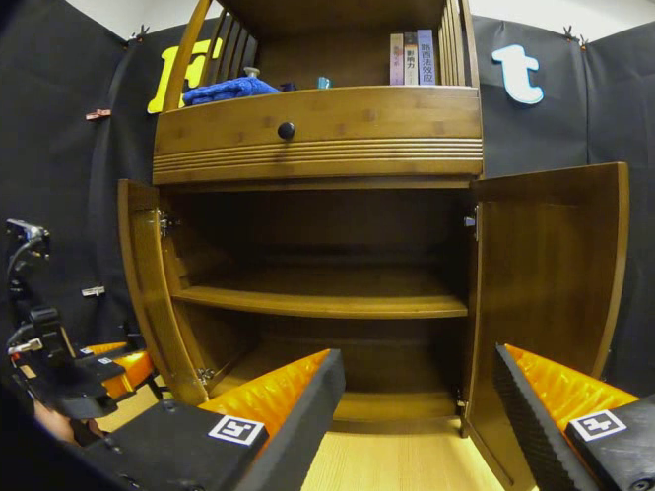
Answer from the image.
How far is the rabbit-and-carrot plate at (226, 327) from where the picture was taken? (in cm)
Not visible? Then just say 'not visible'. not visible
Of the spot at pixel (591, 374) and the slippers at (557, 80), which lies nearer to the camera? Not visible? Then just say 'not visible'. not visible
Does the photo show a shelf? Yes.
